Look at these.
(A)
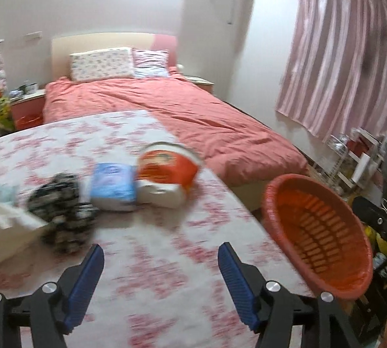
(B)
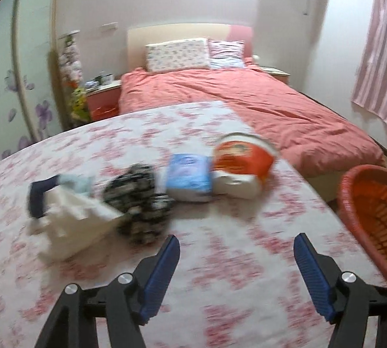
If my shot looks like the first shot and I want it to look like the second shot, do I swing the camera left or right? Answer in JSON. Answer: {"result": "left"}
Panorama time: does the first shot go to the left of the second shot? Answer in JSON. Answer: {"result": "no"}
